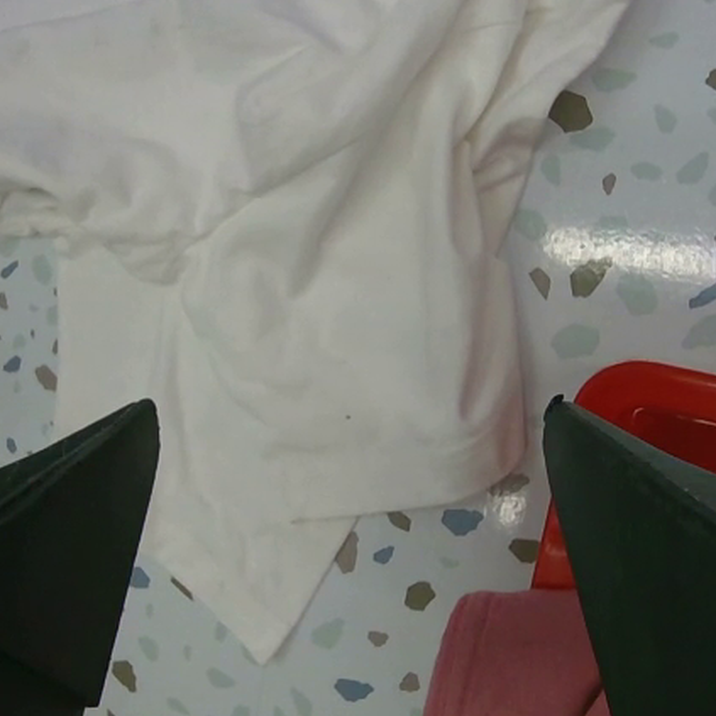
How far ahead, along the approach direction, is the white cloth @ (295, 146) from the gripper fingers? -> roughly 0.165 m
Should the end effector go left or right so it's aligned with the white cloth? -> left
